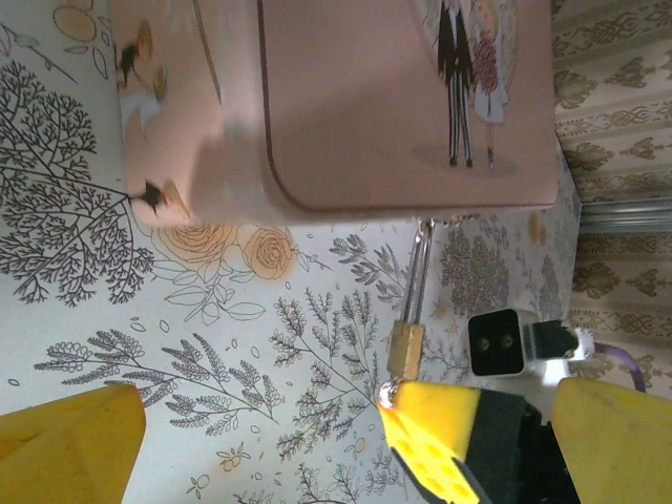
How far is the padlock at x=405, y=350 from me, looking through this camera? around 19.2 cm
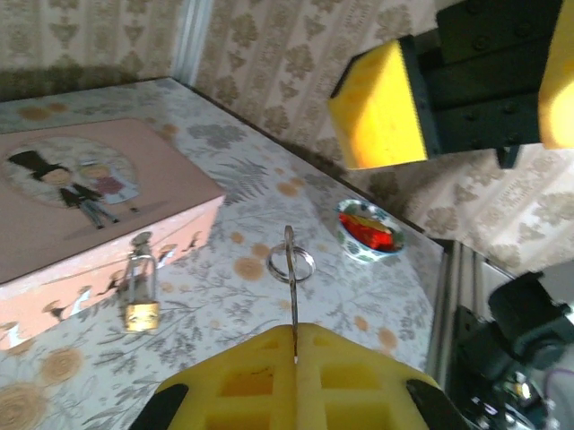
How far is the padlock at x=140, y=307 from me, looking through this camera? around 33.0 cm
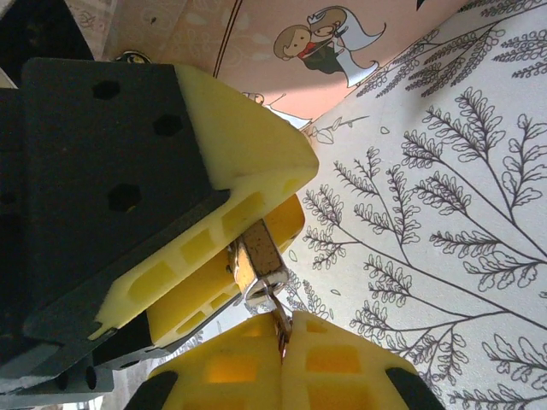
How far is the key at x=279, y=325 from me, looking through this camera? around 8.3 cm
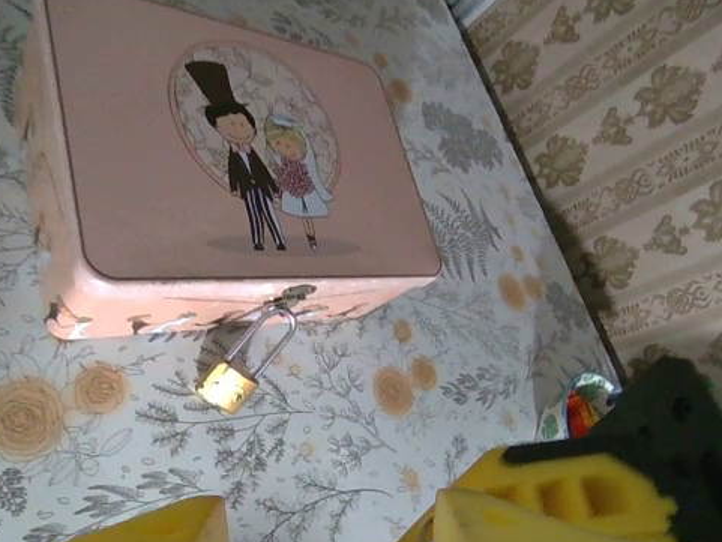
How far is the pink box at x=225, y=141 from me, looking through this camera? around 33.0 cm
